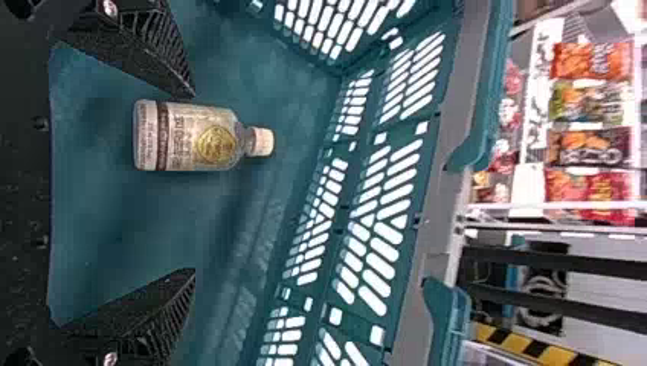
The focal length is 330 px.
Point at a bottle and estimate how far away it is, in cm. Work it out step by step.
Position in the image: (191, 138)
Edge pixels: (135, 135), (272, 135)
Size in pixels = 272 − 135 = 137 px
Actual size ≈ 13.2 cm
Distance from the camera = focal length × actual size / size in pixels = 330 × 13.2 / 137 = 31.8 cm
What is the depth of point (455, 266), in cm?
21.6
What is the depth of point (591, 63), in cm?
113.6
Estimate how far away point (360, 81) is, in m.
0.407
